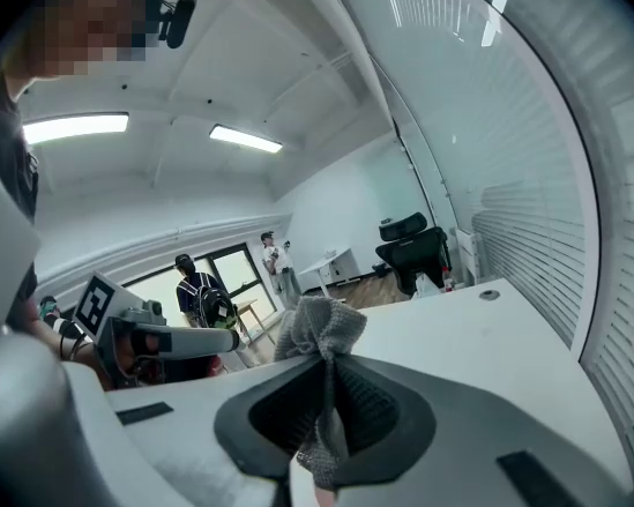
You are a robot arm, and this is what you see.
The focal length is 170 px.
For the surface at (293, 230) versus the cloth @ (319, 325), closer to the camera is the cloth @ (319, 325).
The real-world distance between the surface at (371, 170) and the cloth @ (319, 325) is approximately 3.37 metres.
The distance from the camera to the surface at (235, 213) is 3.20 metres.
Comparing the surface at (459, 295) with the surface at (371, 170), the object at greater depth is the surface at (371, 170).
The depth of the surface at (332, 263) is 3.80 metres.
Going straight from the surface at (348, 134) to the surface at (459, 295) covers 3.44 metres.
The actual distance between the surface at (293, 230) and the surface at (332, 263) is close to 1.16 metres.
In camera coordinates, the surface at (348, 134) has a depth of 2.97 metres.
